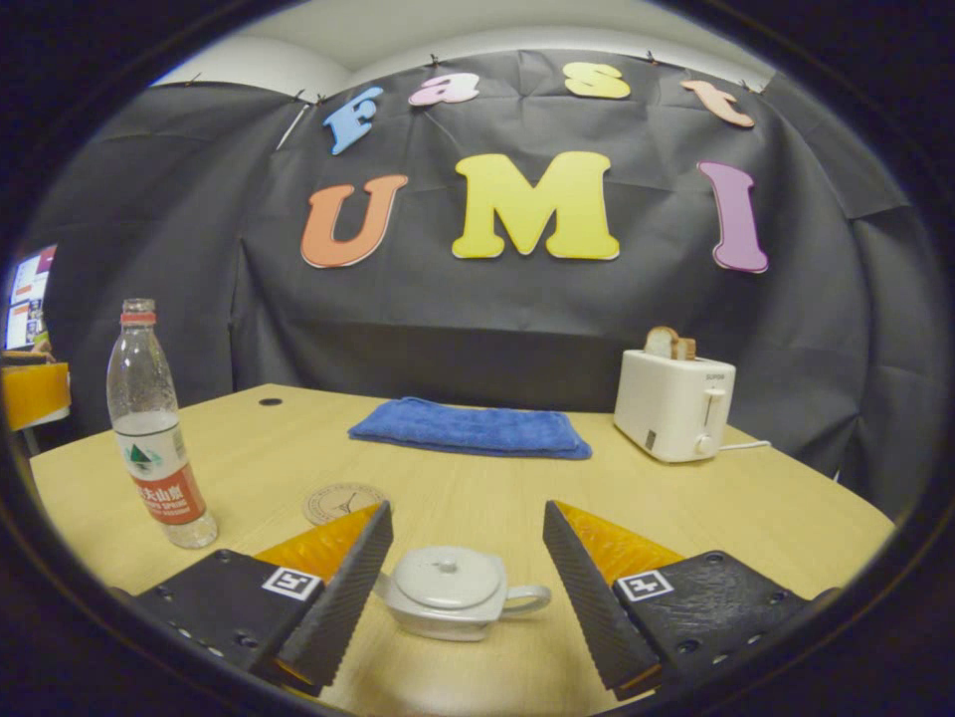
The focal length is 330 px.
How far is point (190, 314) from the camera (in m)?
0.70
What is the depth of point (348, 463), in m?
0.39
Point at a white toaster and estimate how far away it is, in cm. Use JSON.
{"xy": [674, 403], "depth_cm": 38.5}
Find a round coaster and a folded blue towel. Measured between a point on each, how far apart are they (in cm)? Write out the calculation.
Round coaster: pixel (342, 501), depth: about 29.4 cm
Folded blue towel: pixel (471, 428), depth: about 47.1 cm
Gap across the image: about 14.6 cm
Depth gap = 47.1 - 29.4 = 17.7 cm
Straight-line distance = sqrt(gap across the image^2 + depth gap^2) = sqrt(14.6^2 + 17.7^2) = 22.9 cm
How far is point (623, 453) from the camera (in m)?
0.45
